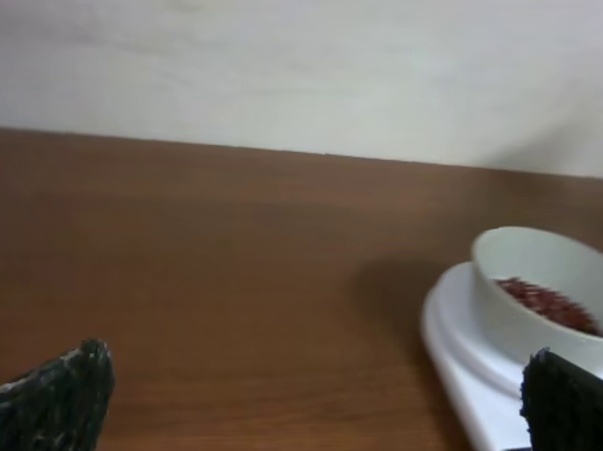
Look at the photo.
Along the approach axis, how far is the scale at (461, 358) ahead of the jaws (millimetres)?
156 millimetres
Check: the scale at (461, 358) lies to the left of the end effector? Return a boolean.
false
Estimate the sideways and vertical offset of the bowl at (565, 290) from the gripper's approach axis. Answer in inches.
7.5 inches to the right and 5.3 inches down
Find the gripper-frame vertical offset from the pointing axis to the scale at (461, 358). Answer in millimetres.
146 millimetres down
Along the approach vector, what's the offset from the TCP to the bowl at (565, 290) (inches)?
8.5 inches
